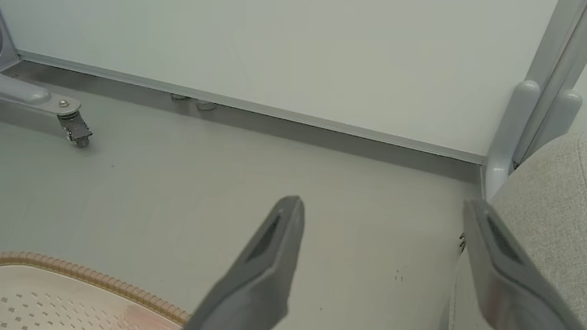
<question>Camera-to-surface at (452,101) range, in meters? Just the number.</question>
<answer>0.643</answer>
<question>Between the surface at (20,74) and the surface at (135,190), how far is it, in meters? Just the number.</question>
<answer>0.438</answer>
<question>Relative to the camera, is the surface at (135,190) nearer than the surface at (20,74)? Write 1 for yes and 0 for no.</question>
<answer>1</answer>
